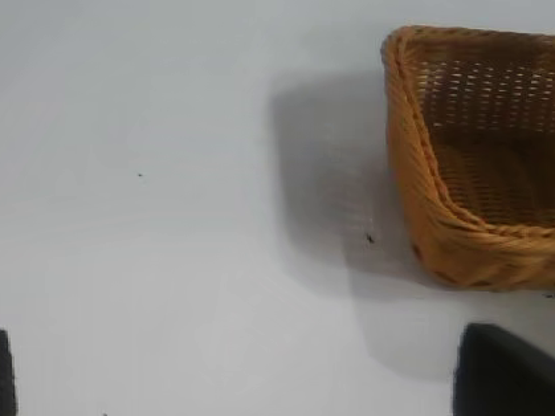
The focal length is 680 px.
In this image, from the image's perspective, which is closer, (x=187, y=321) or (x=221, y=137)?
(x=187, y=321)

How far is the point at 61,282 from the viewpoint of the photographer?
1.420ft

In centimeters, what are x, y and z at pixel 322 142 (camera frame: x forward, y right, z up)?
(54.4, 3.5, 5.2)

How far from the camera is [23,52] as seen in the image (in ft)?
1.853

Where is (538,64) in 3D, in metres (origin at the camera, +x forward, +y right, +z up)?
(0.523, 0.194, 0.107)

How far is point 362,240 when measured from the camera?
1.600 feet

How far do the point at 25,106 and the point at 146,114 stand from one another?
0.308 feet

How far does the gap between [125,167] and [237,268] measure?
0.120 m

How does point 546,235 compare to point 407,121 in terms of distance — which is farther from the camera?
point 407,121

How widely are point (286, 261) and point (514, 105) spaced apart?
227 mm

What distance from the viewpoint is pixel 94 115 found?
52.9cm

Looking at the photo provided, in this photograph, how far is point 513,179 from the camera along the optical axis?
523mm

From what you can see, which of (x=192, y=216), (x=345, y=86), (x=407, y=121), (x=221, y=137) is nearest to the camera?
(x=407, y=121)

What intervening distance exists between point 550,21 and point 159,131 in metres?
0.412

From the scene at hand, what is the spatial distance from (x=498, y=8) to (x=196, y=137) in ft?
1.160

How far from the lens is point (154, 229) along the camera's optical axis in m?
0.468

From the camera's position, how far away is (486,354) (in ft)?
0.363

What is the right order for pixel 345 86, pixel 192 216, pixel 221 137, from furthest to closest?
pixel 345 86, pixel 221 137, pixel 192 216

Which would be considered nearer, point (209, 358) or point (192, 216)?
point (209, 358)

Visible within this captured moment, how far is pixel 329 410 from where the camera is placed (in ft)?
1.330

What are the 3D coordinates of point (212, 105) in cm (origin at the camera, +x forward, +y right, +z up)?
(55.3, -5.3, 8.3)

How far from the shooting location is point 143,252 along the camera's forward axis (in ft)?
1.494

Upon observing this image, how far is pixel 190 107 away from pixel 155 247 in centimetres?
14.0
